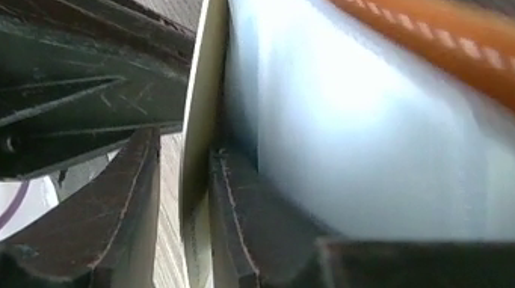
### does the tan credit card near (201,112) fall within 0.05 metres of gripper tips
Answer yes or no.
yes

